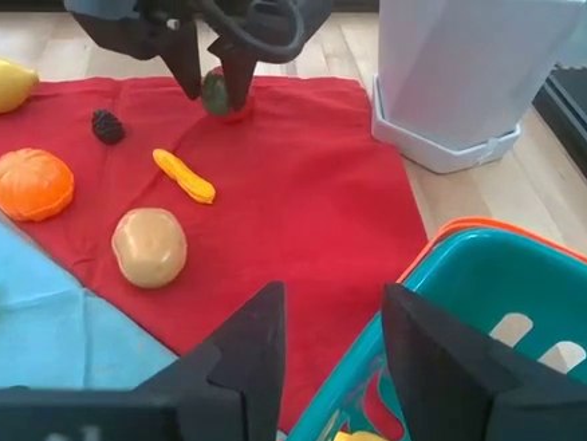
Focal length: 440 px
### With 52 cm more along my pointing direction, would I still be short of the small toy berry located at <107, 128>?
no

### Looking down the gripper's axis, how far ahead of the tips is the slotted teal plastic basket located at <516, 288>, in centimetres? A rough figure will do.
10 cm

### On which side, left or right, of the fingers is the small toy berry located at <107, 128>?
left

### How far left or right of the fingertips is the slotted teal plastic basket, in centimetres? A rough figure will do.
right by 10 cm

